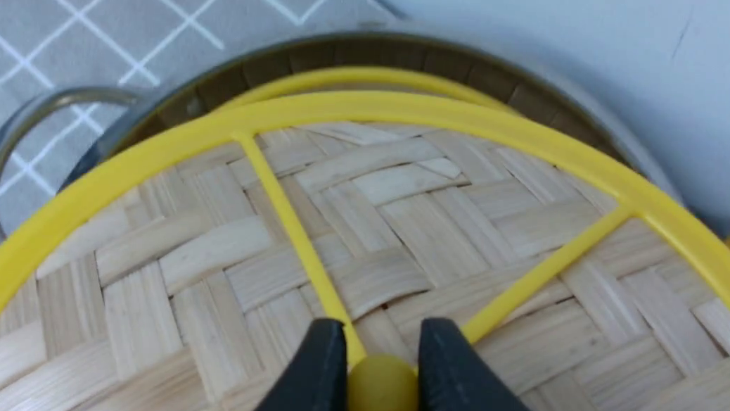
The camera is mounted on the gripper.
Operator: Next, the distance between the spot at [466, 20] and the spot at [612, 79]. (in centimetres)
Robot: 8.3
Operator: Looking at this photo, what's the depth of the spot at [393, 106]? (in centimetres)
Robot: 18.5
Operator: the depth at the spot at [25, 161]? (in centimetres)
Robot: 33.1
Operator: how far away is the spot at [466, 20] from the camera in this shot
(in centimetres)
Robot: 34.8
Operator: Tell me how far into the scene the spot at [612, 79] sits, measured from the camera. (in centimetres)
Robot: 31.7
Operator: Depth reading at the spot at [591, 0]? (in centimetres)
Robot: 28.5
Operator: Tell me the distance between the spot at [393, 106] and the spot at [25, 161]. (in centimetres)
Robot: 23.5
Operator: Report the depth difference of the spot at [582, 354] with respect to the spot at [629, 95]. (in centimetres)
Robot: -18.7
